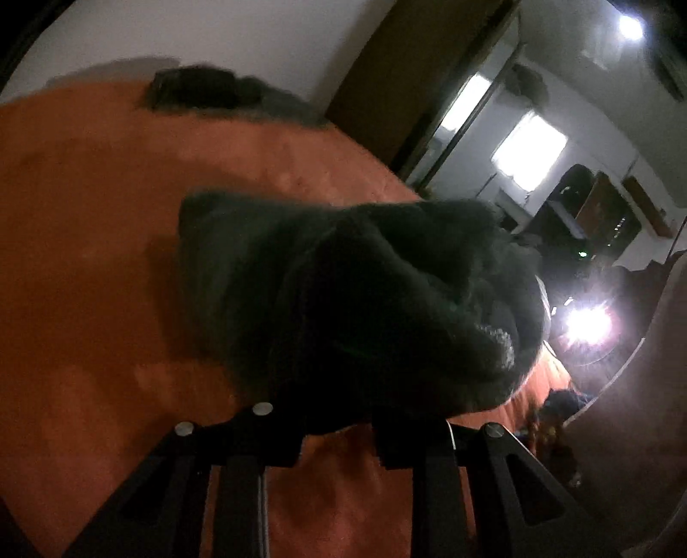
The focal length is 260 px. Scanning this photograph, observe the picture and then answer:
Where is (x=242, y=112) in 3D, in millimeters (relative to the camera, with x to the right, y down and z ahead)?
(-232, -410, 480)

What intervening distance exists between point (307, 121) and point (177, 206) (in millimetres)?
540

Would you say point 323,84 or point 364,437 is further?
point 323,84

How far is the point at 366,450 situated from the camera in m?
0.176

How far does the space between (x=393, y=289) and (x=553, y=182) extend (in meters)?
3.295

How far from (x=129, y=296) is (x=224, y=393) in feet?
0.358

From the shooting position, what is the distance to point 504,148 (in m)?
2.329

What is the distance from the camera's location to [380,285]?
0.080 m

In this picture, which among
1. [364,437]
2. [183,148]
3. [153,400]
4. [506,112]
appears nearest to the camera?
[153,400]

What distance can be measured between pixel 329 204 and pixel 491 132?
3.068 meters

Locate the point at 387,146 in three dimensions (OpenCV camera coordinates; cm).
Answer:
(22.4, -72.0, 117.9)

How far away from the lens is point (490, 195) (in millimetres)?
2542

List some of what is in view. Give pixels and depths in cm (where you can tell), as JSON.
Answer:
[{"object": "lit window", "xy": [530, 148]}, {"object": "glaring light", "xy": [586, 322]}, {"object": "dark fleece", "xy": [365, 300], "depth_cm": 8.2}, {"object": "blurred dark strip", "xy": [206, 87], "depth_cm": 39.2}, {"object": "brown door", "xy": [408, 72], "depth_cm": 91.9}, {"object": "ceiling lamp", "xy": [630, 27]}]

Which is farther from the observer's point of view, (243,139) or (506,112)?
(506,112)

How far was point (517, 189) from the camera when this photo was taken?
2.338m

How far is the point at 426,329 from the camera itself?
2.84 inches

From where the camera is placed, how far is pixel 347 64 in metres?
1.064

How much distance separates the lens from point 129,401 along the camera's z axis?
0.116m
